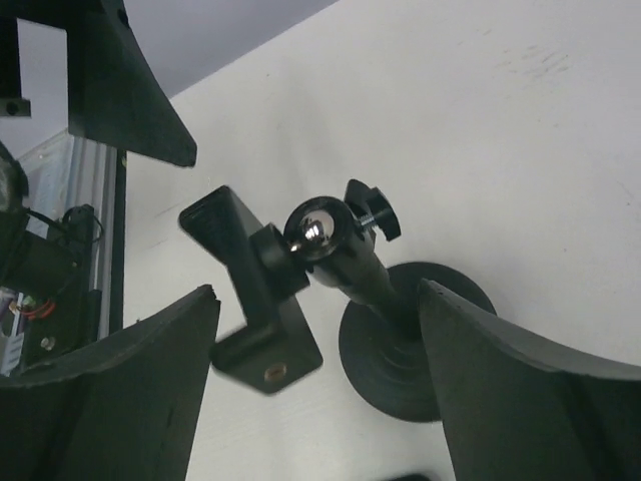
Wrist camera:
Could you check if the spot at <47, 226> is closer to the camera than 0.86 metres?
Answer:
yes
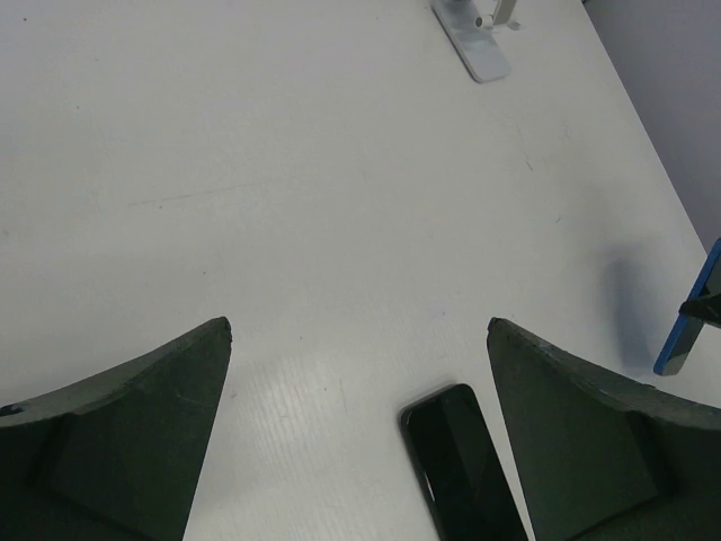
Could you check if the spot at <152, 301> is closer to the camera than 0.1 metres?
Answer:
no
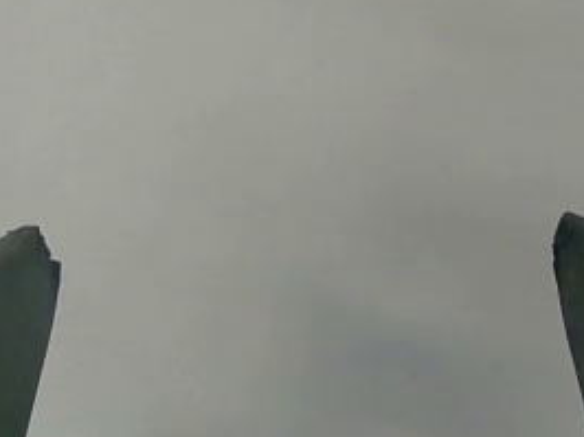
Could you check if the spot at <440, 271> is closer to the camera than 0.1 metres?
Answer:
no
